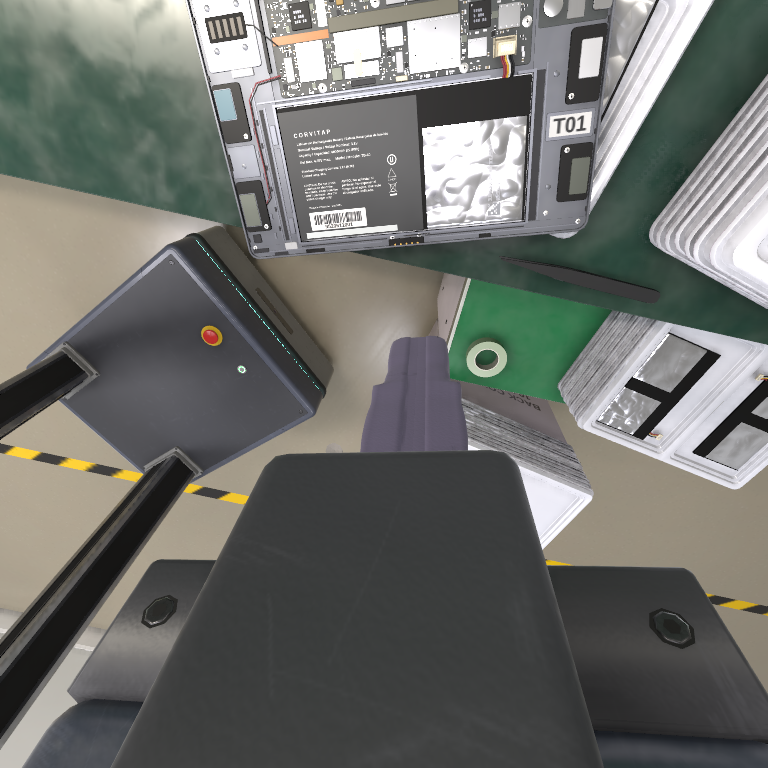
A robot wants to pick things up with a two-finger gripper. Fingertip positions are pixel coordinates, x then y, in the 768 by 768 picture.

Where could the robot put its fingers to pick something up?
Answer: [[561, 295], [581, 254]]

